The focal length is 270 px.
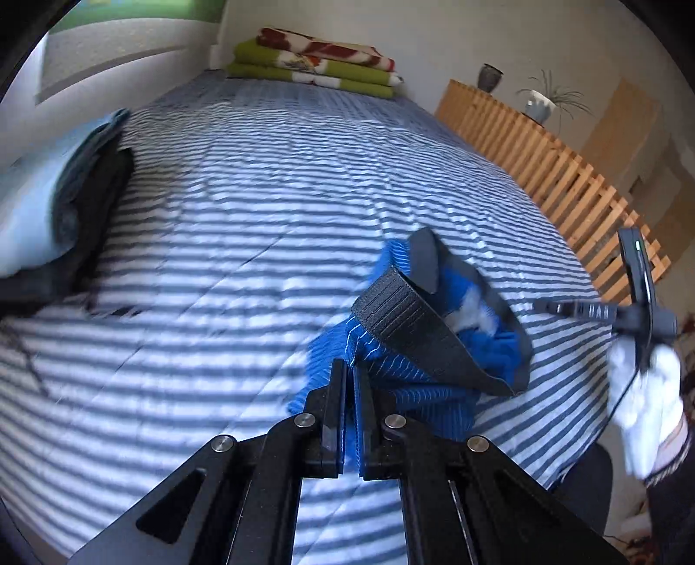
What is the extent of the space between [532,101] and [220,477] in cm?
141.0

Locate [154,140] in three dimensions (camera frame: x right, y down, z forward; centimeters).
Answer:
(-39.1, -31.1, 36.1)

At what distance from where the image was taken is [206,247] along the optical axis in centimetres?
24.6

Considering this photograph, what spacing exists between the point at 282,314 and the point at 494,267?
32.2 cm

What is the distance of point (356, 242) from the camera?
0.311 m

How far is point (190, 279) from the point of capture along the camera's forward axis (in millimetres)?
219

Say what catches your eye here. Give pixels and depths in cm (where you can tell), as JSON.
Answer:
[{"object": "small blue garment", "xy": [411, 370]}, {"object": "wooden slatted rail", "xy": [543, 174], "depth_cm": 70.5}, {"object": "wide dark waistband", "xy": [408, 322]}, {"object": "potted plant", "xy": [543, 104]}]

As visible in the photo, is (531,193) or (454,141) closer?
(531,193)

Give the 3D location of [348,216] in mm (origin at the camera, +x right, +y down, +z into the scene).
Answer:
(0, -103, 338)

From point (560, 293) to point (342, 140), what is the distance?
0.557m

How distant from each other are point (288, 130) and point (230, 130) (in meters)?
0.126

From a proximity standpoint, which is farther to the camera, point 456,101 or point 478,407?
point 456,101

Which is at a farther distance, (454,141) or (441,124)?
(441,124)

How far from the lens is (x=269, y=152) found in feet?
1.324

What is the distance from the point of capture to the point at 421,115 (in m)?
1.142

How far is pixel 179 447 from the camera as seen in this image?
0.444ft

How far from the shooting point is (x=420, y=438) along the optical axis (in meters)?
0.063

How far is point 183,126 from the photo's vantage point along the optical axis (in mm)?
419
